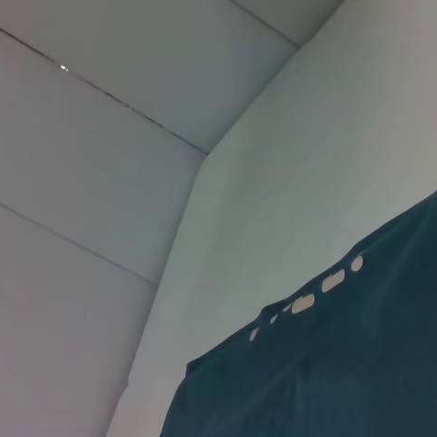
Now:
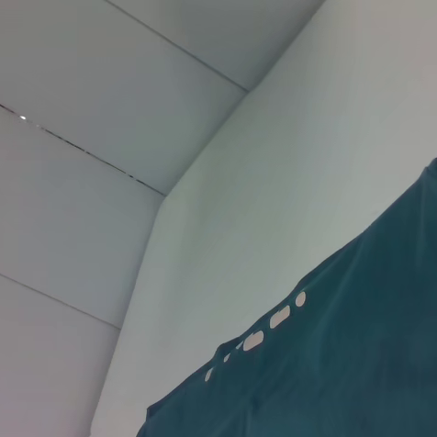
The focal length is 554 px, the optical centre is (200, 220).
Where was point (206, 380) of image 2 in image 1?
[250, 340]
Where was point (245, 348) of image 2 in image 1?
[294, 310]
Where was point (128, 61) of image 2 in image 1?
[174, 12]
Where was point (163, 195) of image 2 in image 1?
[206, 153]
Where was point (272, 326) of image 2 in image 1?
[324, 290]
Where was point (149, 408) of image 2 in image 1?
[189, 363]
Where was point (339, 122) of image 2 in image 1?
[402, 79]
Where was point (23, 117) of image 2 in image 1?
[64, 68]
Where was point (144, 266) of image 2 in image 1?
[183, 224]
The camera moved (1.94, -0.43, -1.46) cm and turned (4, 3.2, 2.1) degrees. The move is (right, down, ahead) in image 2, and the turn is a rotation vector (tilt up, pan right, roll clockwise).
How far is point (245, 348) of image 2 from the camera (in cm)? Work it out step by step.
In image 1: (294, 310)
Lens distortion: small
With the camera's turn undone = (294, 310) rotated by (-4, -3.2, -2.1) degrees = (267, 346)
Shift in x = 267 - 245 = 22 px
Pixels from centre = 267 - 200 = 67 px
Depth = (focal length * move right - pixels from centre * move ahead) / shift = (554 * 1.94 - 67 * (-1.46)) / 22 = (1074.76 - (-97.82)) / 22 = 1172.58 / 22 = 53.3 cm
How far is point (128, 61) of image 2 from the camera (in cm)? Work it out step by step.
In image 1: (174, 12)
Lens distortion: small
With the camera's turn undone = (174, 12) rotated by (-4, -3.2, -2.1) degrees = (137, 56)
Shift in x = 137 - 128 = 9 px, too small to triangulate
Estimated depth: about 108.9 cm
